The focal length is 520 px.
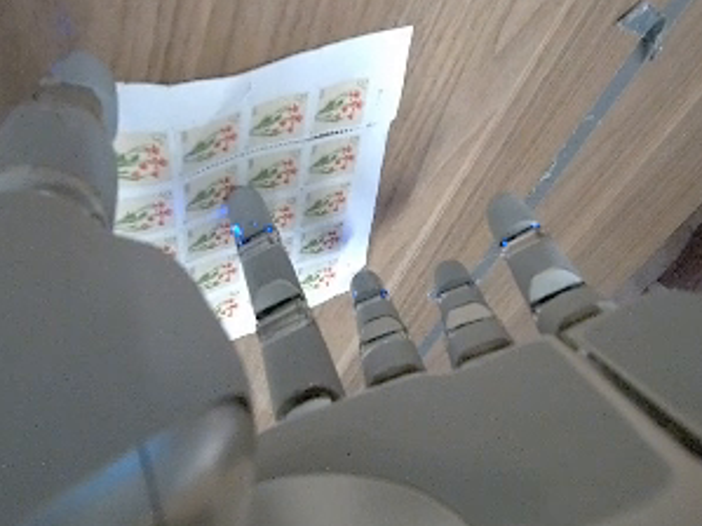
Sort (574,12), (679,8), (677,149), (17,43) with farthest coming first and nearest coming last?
1. (677,149)
2. (679,8)
3. (574,12)
4. (17,43)

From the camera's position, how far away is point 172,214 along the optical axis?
172mm

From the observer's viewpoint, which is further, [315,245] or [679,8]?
[679,8]

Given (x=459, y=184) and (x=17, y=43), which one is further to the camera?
(x=459, y=184)

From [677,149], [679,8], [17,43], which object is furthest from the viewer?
[677,149]

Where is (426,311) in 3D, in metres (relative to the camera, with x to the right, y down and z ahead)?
(0.046, 0.027, 0.340)

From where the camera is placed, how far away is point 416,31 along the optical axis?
0.18 meters

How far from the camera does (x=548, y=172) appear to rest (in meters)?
0.30

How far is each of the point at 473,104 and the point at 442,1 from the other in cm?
5.4

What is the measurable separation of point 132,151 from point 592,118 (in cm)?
23.3

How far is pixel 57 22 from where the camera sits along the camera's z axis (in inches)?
4.66

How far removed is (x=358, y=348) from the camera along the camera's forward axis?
1.071 ft

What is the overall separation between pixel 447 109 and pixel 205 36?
0.11 metres

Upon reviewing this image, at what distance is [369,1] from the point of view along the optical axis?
0.16 m

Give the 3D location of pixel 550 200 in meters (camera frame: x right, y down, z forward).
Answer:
(0.117, -0.035, 0.323)

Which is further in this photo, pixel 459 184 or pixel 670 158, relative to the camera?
pixel 670 158

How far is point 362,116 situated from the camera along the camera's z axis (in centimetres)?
18.7

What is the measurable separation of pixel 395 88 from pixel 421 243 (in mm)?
106

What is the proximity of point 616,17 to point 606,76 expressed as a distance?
0.110 ft

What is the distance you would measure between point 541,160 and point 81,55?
0.758ft

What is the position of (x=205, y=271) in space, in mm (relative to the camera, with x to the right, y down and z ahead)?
(-58, 3, 201)

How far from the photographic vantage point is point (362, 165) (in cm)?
20.6

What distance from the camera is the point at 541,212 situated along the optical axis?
328mm
